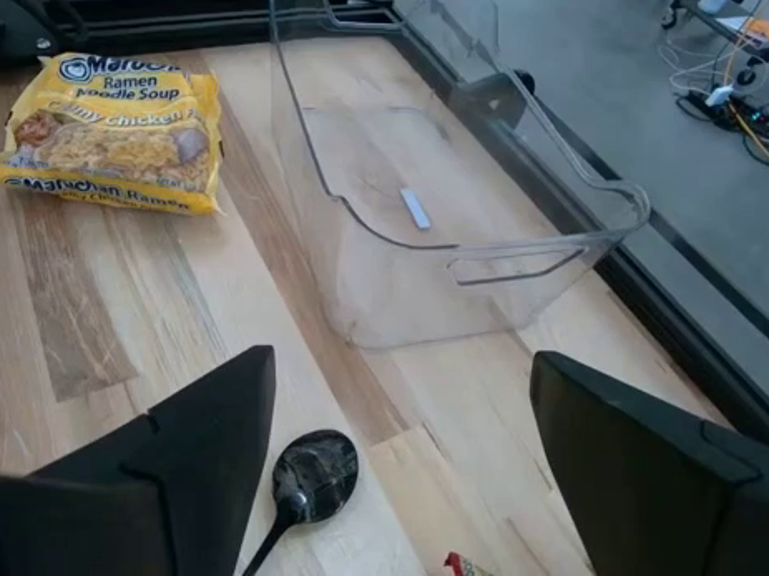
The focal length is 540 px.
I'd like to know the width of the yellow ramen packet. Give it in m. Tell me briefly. 0.131 metres or so.
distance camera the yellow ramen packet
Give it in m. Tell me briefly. Approximately 0.326 metres.
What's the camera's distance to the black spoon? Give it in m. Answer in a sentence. That's 0.259 metres.
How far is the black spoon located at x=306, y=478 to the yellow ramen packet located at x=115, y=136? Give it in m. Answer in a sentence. My estimate is 0.230 metres.
